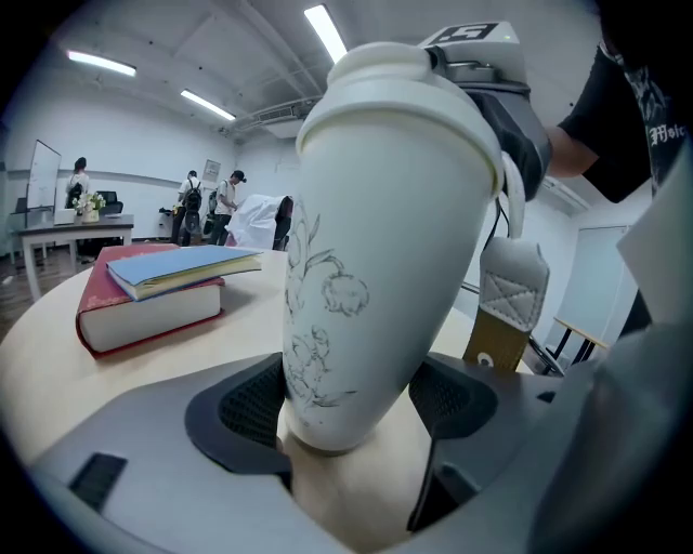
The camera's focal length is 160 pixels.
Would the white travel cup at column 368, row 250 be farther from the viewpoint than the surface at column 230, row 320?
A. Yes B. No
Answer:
B. No
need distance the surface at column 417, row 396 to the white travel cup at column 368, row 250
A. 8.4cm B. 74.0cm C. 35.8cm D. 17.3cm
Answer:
A. 8.4cm
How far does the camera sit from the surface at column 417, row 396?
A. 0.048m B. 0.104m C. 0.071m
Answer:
C. 0.071m
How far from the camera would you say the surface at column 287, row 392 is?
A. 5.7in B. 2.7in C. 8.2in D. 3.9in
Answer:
B. 2.7in
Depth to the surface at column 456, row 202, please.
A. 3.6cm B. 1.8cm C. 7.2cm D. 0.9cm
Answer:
A. 3.6cm
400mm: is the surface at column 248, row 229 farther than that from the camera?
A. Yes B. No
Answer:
A. Yes
